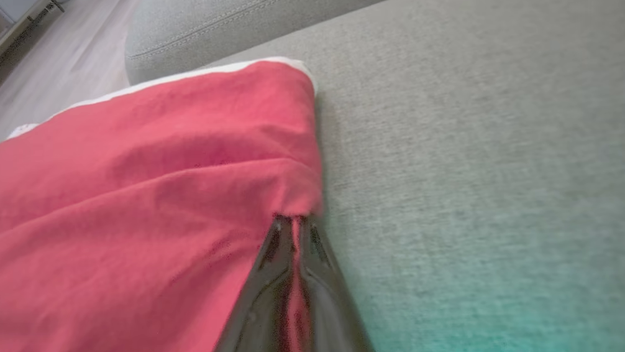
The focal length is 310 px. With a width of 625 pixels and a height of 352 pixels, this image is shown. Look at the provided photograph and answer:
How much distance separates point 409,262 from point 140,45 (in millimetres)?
444

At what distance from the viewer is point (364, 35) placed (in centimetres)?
17.0

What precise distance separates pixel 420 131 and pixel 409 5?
9.1cm

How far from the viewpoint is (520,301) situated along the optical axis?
0.265ft

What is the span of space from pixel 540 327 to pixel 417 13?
15.2 cm

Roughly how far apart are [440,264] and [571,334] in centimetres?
3.4

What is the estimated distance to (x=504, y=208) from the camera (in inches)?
3.79

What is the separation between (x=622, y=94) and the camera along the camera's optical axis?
108mm

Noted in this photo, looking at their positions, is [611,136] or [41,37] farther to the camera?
[41,37]

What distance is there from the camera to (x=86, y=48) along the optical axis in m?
1.590

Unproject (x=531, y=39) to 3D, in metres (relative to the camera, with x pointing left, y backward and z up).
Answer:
(-0.091, -0.134, 0.056)

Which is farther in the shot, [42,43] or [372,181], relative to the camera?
[42,43]

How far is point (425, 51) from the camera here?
14.8 cm

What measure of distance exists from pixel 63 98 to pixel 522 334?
68.17 inches

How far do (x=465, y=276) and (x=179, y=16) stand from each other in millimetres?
429

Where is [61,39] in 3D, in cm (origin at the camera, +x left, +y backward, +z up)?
(159.8, -186.9, 87.6)

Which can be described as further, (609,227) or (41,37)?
(41,37)

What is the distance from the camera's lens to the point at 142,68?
1.310 feet

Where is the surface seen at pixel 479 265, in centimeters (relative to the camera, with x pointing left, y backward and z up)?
(-4.8, -8.8, -2.6)

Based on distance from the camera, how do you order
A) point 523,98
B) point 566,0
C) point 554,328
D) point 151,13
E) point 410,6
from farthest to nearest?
point 151,13, point 410,6, point 566,0, point 523,98, point 554,328

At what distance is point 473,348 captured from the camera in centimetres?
7.7

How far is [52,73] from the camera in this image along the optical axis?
1555 mm

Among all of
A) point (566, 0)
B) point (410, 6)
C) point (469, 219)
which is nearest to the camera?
point (469, 219)
